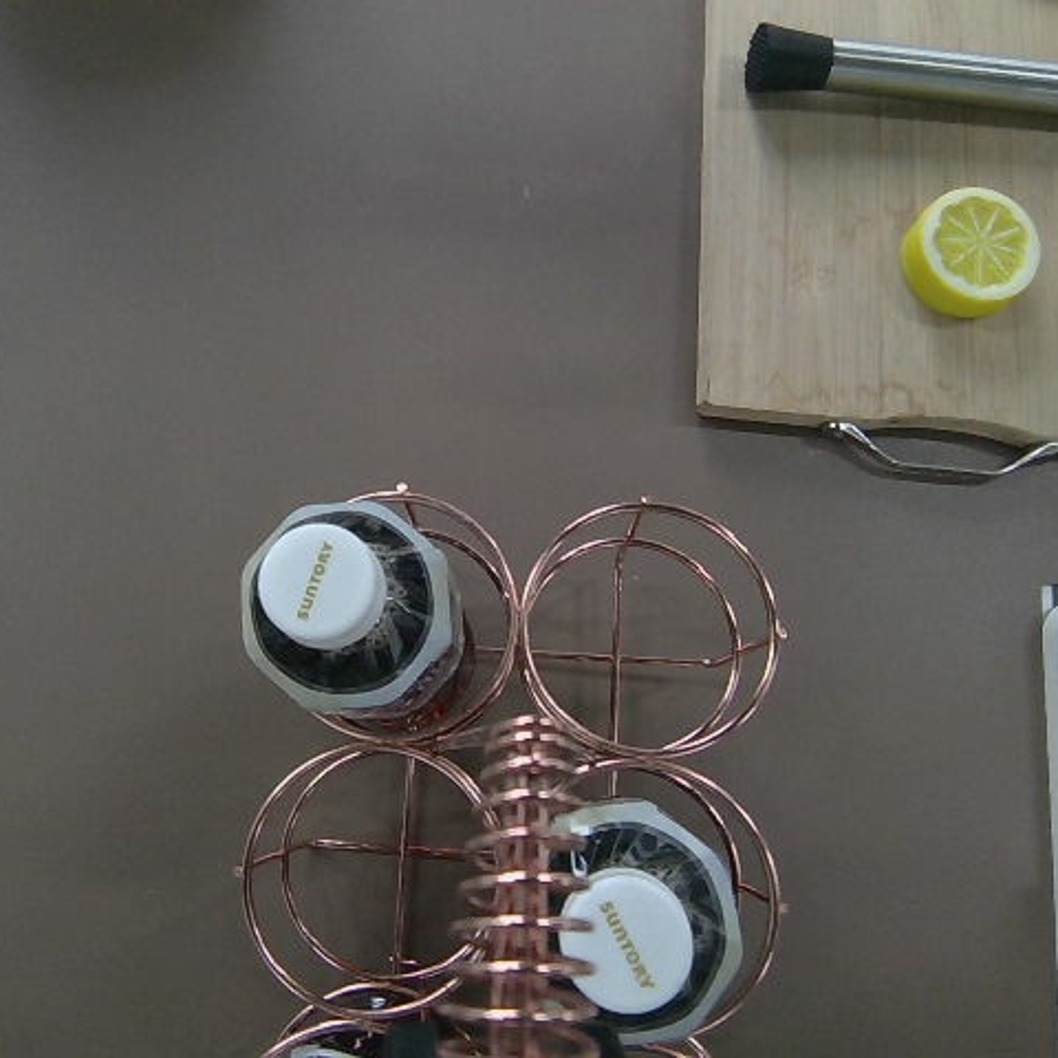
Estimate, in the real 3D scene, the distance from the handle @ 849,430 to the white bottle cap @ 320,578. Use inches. They're about 13 in apart.
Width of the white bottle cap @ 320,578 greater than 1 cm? yes
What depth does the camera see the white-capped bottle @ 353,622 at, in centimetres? I'd estimate 26 cm.
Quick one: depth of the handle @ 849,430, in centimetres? Approximately 49 cm.
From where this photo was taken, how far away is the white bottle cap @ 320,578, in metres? Somewhere near 0.26 m.
